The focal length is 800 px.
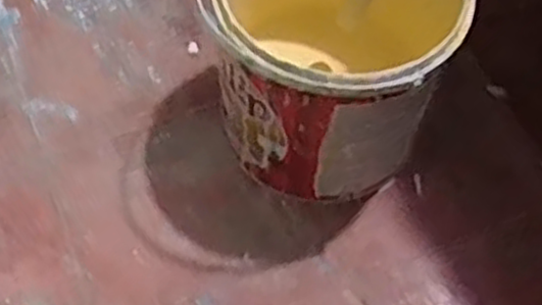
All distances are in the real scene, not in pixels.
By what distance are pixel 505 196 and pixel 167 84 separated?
1.010 feet

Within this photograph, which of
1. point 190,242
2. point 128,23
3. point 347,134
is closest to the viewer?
point 347,134

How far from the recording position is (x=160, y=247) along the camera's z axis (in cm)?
65.2

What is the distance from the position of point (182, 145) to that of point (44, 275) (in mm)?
157

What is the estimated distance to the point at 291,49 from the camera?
70.1 centimetres

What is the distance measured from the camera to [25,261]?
0.640 metres

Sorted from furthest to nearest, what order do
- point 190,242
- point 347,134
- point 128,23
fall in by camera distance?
point 128,23, point 190,242, point 347,134

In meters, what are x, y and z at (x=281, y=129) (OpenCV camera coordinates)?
(0.007, -0.017, 0.588)

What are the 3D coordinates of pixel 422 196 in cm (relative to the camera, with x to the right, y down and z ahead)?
(13.1, 3.8, 70.2)

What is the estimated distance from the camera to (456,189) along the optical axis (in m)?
0.691

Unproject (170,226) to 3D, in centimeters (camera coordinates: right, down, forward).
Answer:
(-8.2, 6.1, 66.3)

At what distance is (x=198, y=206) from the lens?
0.671m

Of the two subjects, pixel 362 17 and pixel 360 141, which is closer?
pixel 360 141

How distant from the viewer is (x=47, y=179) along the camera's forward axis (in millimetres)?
677

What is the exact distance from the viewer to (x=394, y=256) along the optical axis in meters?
0.650

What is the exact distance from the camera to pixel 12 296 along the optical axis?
625mm

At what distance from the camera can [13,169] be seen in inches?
26.74

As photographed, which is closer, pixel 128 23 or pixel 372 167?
pixel 372 167

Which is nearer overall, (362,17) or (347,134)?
(347,134)

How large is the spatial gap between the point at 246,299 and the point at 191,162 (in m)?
0.132

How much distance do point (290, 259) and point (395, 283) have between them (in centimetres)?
8.7

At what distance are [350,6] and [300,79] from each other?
0.196 meters

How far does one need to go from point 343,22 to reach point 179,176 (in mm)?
196
